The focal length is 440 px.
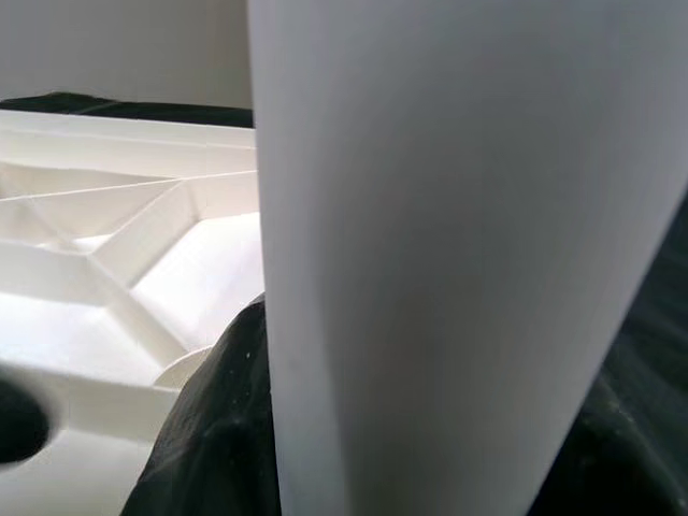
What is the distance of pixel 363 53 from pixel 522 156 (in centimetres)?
1.9

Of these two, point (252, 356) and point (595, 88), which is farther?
point (252, 356)

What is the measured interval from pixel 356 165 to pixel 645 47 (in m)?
0.03

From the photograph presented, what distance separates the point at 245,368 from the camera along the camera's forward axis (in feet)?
0.21

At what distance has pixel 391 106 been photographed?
1.76 inches

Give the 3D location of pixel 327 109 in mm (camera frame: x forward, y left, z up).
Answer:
(47, 2, 15)

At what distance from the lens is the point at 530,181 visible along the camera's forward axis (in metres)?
0.05

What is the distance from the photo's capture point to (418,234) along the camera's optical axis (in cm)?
4.8

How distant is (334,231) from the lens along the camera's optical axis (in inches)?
2.01

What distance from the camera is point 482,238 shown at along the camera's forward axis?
0.05 m

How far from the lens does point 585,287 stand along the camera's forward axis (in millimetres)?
52

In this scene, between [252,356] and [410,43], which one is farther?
[252,356]

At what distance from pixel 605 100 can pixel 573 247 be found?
0.051 ft

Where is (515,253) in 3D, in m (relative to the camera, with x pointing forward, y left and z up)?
(0.048, -0.019, 0.000)

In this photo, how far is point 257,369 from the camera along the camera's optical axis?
6.3 cm

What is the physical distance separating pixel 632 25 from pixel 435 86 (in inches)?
0.73

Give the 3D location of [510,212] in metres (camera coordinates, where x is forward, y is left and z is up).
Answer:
(0.047, -0.018, 0.004)

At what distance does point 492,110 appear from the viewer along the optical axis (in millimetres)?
44
